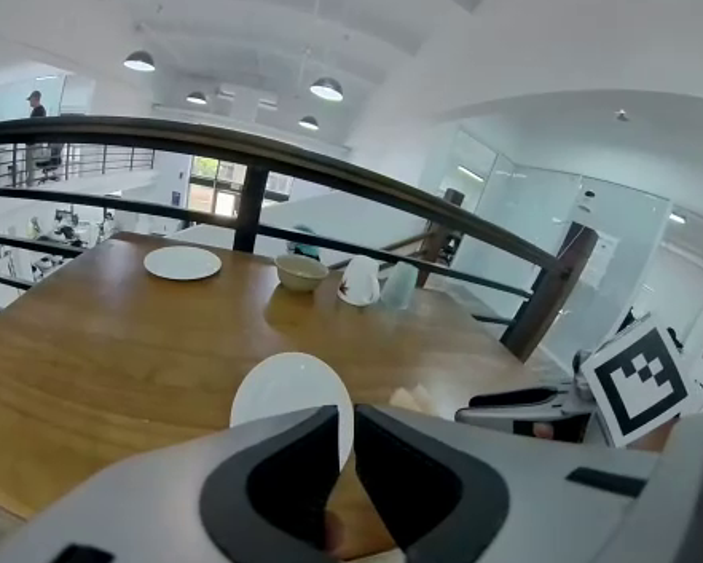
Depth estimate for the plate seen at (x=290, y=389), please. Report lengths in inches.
10.0

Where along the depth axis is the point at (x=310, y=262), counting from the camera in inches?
20.9

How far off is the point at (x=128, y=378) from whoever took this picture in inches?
7.3

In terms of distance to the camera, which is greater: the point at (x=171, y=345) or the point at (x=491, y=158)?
point at (x=491, y=158)

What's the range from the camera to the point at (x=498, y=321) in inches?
46.1

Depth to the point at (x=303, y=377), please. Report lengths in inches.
10.8

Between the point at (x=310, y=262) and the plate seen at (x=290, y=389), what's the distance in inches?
12.8

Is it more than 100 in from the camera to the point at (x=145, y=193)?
Yes

